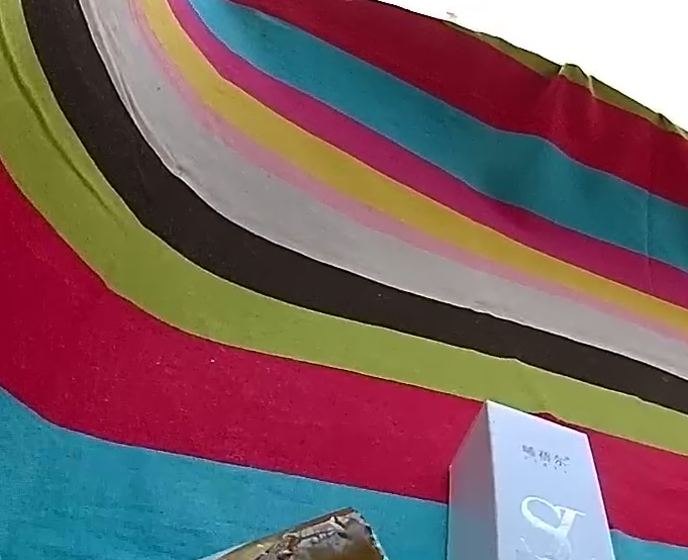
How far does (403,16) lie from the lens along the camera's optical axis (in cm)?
48.2

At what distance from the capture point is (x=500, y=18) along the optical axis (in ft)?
1.746

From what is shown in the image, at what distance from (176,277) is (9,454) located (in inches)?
4.61

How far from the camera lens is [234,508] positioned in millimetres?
178

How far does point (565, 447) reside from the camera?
0.636 feet

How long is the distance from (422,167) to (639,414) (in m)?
0.243

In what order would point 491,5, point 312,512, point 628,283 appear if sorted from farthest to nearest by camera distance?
point 491,5 > point 628,283 > point 312,512

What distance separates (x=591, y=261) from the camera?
0.480 metres

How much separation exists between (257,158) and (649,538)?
285 mm

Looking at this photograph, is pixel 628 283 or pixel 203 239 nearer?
pixel 203 239

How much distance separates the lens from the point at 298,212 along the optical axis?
0.353 meters

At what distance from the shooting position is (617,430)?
0.927 ft

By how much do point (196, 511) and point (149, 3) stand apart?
11.42 inches

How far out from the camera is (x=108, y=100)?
10.24 inches

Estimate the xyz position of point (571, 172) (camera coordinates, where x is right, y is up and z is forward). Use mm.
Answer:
(191, 99, 501)

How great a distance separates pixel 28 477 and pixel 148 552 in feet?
0.146

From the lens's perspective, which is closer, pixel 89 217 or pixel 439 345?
pixel 89 217

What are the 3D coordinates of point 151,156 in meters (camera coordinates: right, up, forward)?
(-0.089, 0.062, 0.286)

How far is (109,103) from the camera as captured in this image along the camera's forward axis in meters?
0.261

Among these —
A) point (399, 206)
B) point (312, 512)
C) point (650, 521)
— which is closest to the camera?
point (312, 512)

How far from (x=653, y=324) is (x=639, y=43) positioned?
0.287m

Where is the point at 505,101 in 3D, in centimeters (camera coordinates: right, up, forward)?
(13.4, 15.3, 49.4)

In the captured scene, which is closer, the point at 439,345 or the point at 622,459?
the point at 622,459
